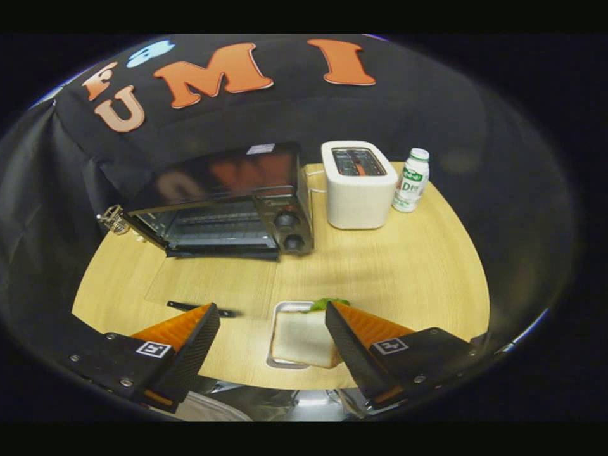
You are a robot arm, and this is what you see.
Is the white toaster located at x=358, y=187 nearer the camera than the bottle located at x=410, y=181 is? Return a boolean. True
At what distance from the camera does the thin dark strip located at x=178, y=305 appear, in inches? It's about 13.5 inches away.
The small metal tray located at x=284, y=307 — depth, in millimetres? Maybe 344 millimetres.
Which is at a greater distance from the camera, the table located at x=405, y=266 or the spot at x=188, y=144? The spot at x=188, y=144, I'd say.
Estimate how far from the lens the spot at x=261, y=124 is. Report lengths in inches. The camera is 24.9 inches from the spot at x=261, y=124.
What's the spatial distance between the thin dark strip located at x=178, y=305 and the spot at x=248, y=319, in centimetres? It's about 15.8 centimetres.
